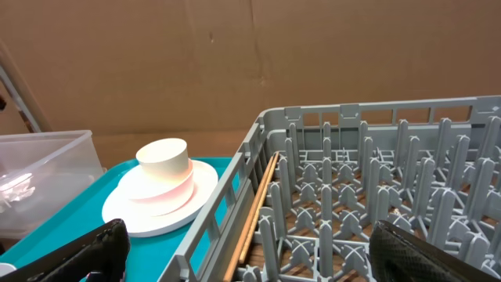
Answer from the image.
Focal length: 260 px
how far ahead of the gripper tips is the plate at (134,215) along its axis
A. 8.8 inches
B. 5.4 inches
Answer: A. 8.8 inches
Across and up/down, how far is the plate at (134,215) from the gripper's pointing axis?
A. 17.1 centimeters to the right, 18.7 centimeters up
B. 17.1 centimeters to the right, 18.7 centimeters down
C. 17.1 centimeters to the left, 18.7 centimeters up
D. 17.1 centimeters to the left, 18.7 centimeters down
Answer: D. 17.1 centimeters to the left, 18.7 centimeters down
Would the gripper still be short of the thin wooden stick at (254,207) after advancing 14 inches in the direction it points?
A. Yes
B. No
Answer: B. No
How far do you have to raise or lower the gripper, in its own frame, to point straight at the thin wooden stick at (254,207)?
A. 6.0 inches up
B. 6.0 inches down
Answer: B. 6.0 inches down
